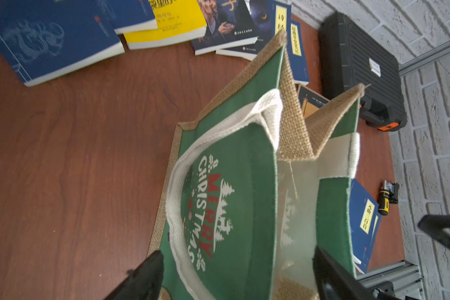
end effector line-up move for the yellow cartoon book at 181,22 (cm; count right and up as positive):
-10.4, +14.9
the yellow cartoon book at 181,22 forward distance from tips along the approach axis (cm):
30.9
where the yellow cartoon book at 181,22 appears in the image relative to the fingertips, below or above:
above
